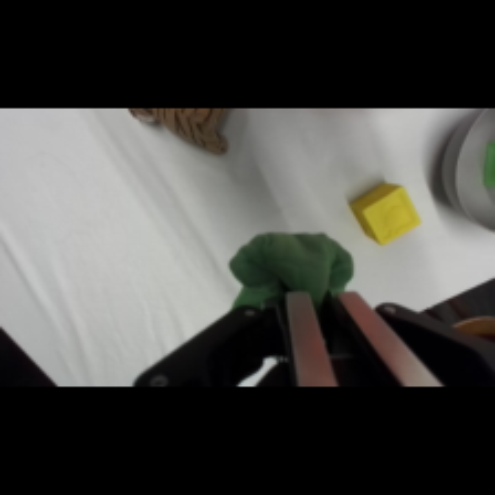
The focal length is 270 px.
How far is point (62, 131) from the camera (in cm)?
35.8
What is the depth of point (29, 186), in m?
0.38
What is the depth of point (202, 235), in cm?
39.9
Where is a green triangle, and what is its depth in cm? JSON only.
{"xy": [292, 268], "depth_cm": 13.8}
